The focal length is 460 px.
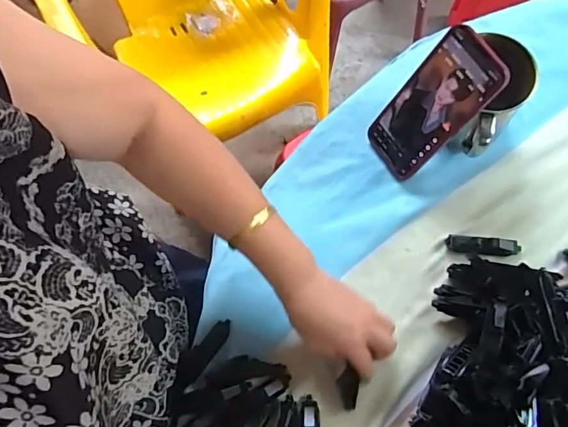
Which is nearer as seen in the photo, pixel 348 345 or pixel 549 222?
pixel 348 345

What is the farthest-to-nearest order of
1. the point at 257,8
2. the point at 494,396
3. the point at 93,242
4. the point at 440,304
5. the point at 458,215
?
1. the point at 257,8
2. the point at 458,215
3. the point at 440,304
4. the point at 494,396
5. the point at 93,242

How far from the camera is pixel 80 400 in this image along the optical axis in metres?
0.251

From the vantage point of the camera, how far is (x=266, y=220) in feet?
1.348

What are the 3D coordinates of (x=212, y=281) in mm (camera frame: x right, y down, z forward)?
(-79, 76, 513)

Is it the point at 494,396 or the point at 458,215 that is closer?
the point at 494,396

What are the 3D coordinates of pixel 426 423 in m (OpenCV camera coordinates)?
(0.138, 0.203, 0.431)

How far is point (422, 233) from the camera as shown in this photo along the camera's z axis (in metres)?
0.513

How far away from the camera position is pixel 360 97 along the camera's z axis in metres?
0.584

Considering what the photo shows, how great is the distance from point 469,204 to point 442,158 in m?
0.064

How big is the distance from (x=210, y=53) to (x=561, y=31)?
84.9 cm

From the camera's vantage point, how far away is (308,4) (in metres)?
1.084

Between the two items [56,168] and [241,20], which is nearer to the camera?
[56,168]

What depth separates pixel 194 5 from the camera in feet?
4.046

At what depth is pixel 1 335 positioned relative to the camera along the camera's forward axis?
0.208 metres

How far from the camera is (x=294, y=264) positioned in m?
0.412

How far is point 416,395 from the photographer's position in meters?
0.456

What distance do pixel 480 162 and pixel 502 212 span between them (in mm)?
65

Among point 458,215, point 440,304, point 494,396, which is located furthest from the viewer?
point 458,215

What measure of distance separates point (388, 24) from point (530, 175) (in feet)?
4.358

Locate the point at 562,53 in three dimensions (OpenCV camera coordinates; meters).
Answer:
(0.359, -0.205, 0.587)

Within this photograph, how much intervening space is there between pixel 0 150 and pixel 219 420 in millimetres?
337
